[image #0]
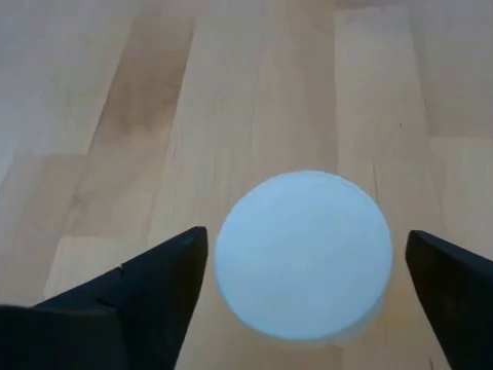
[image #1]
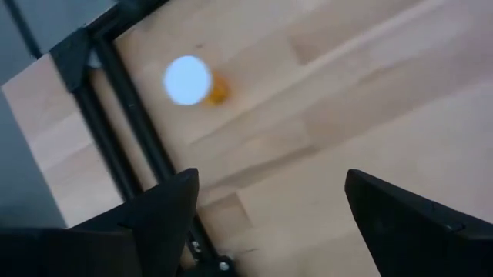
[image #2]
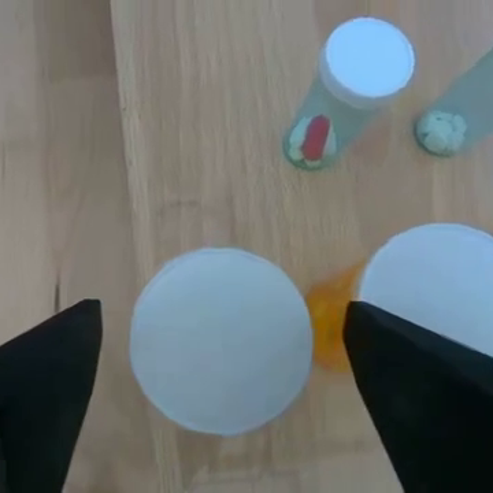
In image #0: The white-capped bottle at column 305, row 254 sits 3cm from the gripper's fingertips.
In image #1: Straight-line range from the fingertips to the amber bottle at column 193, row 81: 15cm.
